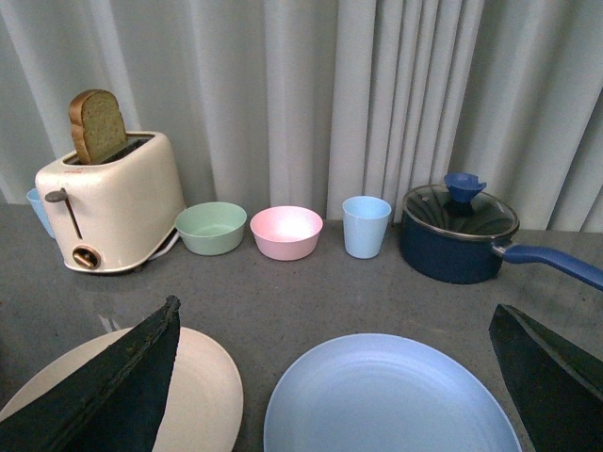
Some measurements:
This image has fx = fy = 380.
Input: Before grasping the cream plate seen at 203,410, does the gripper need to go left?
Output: yep
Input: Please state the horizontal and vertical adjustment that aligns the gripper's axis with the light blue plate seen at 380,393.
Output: 7.2 cm right, then 26.8 cm down
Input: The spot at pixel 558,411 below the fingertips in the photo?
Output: yep
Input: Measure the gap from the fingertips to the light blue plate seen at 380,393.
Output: 32.8 cm
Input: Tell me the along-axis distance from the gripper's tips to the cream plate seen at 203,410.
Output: 15.0 cm
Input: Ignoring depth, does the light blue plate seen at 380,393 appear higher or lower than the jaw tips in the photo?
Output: lower
